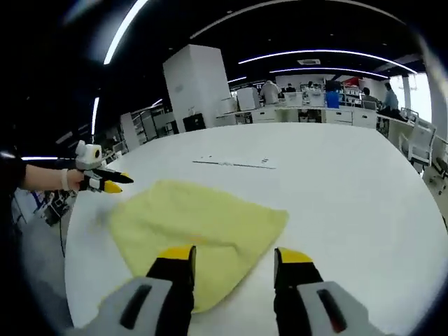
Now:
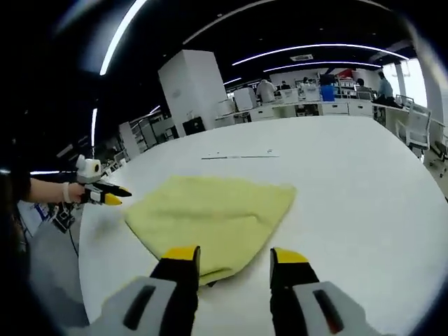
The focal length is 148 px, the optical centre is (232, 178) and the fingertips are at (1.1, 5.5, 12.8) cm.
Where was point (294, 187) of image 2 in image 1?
[285, 212]
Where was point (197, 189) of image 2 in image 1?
[181, 199]
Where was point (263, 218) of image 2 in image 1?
[246, 248]
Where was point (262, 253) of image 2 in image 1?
[240, 286]
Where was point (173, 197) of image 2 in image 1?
[157, 207]
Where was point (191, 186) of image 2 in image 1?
[177, 195]
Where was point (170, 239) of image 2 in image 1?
[151, 255]
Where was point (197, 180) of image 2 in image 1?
[184, 188]
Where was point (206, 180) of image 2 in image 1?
[194, 190]
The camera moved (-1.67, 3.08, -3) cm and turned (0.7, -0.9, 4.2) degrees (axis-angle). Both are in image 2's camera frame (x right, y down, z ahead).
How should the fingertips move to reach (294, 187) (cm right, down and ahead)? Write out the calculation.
Match in image 1: (285, 212)
Lens distortion: small
Corrected for the turn = (285, 212) rotated by (-0.7, 0.9, -4.2) degrees = (290, 210)
Disparity in y = 210 - 187 = 23 px
Pixels from centre = 210 - 178 = 32 px
Depth = (focal length * move down - pixels from centre * move ahead) / disparity = (148 * 3.08 - 32 * (-3)) / 23 = (455.84 - (-96)) / 23 = 551.84 / 23 = 24.0 cm
Right of the camera: about 10.7 cm
Down from the camera: about 1.7 cm
From the fingertips = (right, down, depth) - fingertips = (10.7, 1.7, 24.0) - (1.1, 5.5, 12.8) = (9.6, -3.8, 11.2) cm
Between the fingers? no
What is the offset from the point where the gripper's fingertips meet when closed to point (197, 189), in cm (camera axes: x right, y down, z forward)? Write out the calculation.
Match in image 1: (181, 199)
Lens distortion: too large to triangulate
Depth: about 32.3 cm
Right of the camera: about -8.0 cm
Down from the camera: about 2.5 cm
From the fingertips = (right, down, depth) - fingertips = (-8.0, 2.5, 32.3) - (1.1, 5.5, 12.8) = (-9.1, -3.0, 19.5) cm
Between the fingers? no
